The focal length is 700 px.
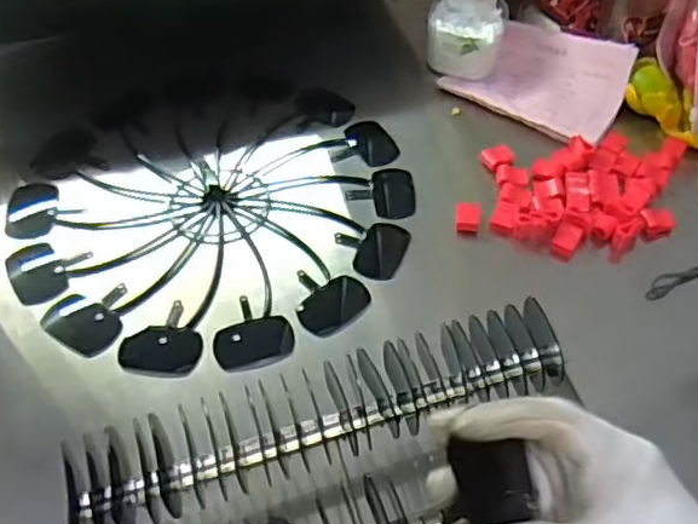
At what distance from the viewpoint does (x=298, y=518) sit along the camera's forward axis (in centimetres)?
51.5

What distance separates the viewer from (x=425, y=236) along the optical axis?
0.594m

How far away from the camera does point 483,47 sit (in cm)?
67.9

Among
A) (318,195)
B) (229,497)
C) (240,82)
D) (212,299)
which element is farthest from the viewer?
(240,82)

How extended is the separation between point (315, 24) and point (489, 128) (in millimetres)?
198

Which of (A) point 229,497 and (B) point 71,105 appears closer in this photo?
(A) point 229,497

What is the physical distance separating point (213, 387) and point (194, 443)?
0.041 metres

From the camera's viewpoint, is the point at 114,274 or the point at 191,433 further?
the point at 114,274

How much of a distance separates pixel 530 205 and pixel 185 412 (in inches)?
12.81

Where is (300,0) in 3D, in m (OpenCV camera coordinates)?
(-0.044, -0.248, 0.686)

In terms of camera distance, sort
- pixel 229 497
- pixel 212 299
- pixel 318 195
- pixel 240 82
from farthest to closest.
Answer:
pixel 240 82
pixel 318 195
pixel 212 299
pixel 229 497

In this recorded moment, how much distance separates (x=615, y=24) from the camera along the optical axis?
0.667 m

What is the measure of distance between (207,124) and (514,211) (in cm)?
29.8

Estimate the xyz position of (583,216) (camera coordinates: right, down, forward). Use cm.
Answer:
(19.8, -3.9, 56.9)

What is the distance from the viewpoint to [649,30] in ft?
2.141

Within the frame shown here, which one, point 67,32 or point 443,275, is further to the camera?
point 67,32

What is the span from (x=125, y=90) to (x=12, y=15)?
0.100 metres

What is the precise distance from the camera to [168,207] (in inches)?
24.66

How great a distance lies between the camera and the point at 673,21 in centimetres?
64.5

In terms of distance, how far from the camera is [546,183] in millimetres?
610

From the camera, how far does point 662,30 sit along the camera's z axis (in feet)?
2.154

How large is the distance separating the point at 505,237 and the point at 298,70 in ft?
0.889

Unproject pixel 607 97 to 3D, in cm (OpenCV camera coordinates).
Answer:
(25.8, -16.4, 67.3)
